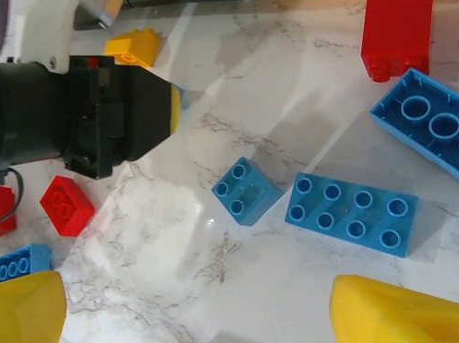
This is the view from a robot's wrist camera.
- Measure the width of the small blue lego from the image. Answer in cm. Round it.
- 4 cm
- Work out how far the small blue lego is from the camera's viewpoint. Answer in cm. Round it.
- 23 cm
